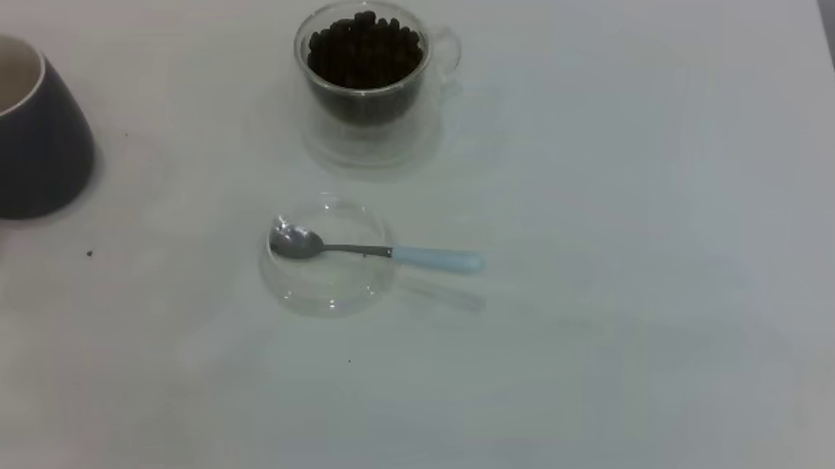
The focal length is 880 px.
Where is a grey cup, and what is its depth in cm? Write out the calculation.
Position in the image: (38, 149)
Opposite edges: (47, 58), (47, 214)
Size in pixels = 214 - 58 = 156 px
Actual size ≈ 9.8 cm
Distance = focal length · actual size / size in pixels = 880 · 9.8 / 156 = 55.3 cm
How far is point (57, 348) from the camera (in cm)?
52.1
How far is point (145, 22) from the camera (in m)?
0.671
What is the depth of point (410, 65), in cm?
56.7
